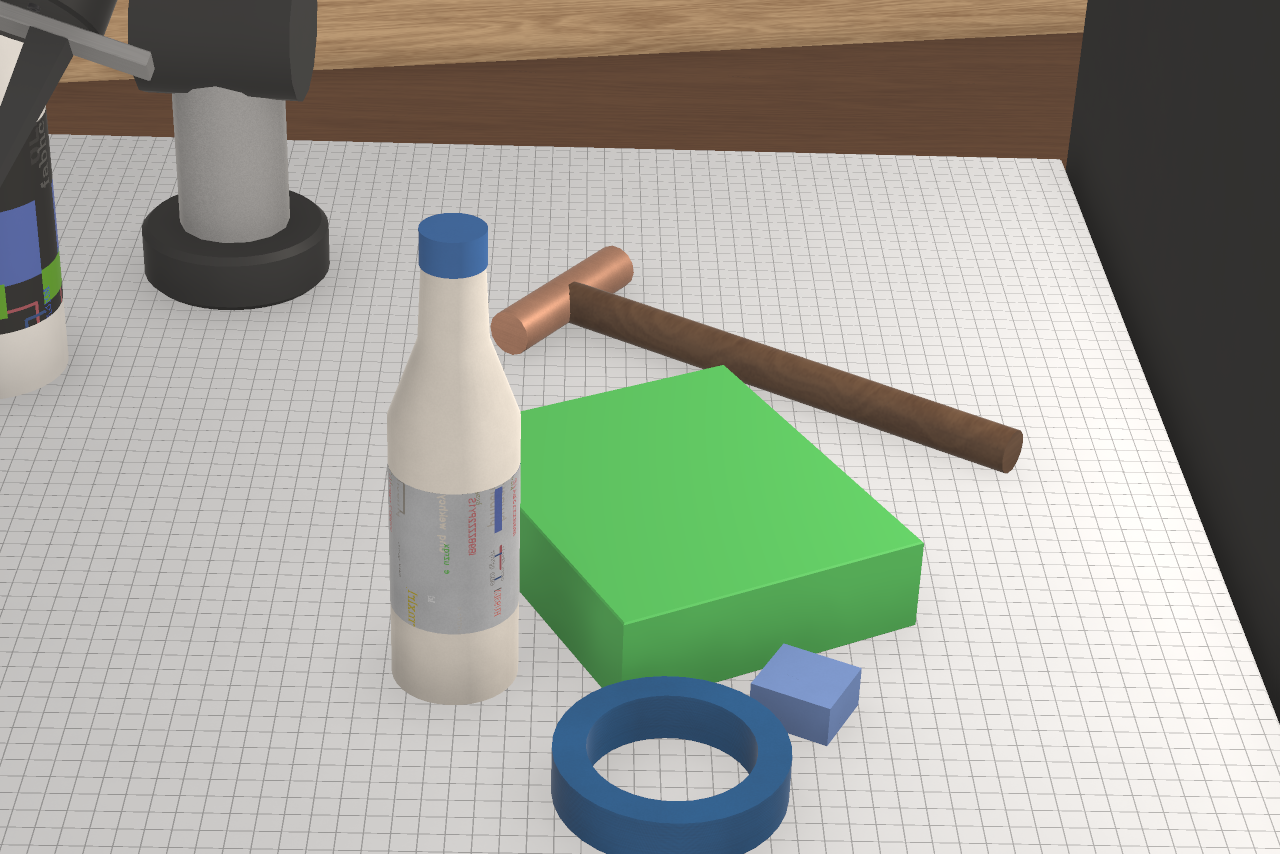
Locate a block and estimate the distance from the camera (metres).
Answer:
[808,692], 1.154 metres

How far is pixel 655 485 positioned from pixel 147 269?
425mm

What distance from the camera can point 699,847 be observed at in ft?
3.521

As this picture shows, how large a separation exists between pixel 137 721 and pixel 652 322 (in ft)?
1.425

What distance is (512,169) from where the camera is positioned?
1.694 m

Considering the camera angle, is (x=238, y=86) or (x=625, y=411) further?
(x=238, y=86)

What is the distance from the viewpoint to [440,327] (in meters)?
1.090

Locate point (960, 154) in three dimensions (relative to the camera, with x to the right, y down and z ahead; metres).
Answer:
(0.435, -0.370, 3.425)

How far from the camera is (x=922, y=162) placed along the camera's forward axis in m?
1.726

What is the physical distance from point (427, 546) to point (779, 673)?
0.573 ft

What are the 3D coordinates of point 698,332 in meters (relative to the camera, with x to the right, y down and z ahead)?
(0.034, -0.054, 1.448)

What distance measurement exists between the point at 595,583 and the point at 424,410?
13.1cm

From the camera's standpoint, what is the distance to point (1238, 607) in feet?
4.207

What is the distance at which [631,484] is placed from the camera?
125.3 centimetres

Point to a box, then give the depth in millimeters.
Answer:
[700,534], 1215 millimeters

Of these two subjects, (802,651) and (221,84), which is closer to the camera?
(802,651)

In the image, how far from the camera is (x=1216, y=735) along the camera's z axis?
117.2cm

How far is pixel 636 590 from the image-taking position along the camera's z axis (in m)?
1.172

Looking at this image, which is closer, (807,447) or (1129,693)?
(1129,693)
